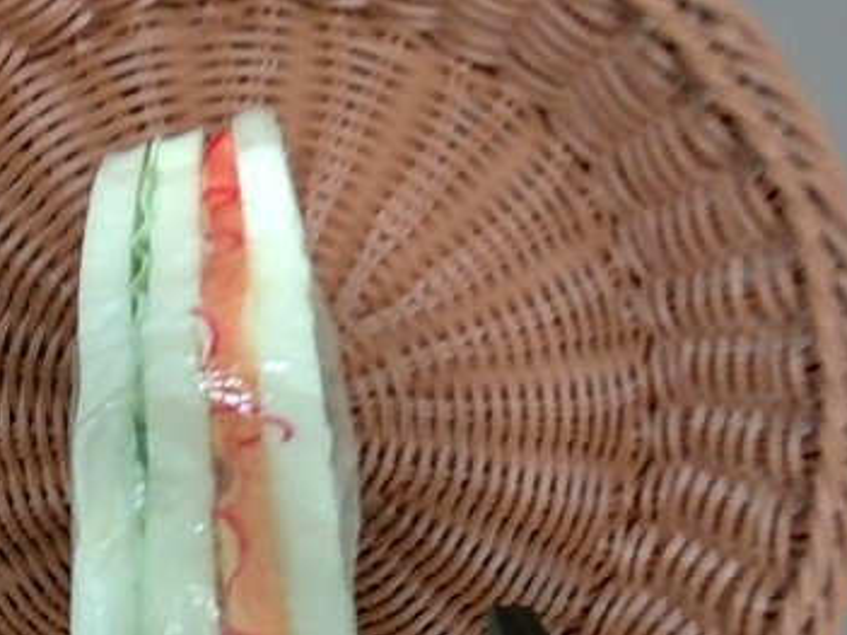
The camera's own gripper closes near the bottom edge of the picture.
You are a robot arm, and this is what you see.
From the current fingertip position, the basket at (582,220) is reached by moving nine centimetres right, six centimetres up and ten centimetres forward.
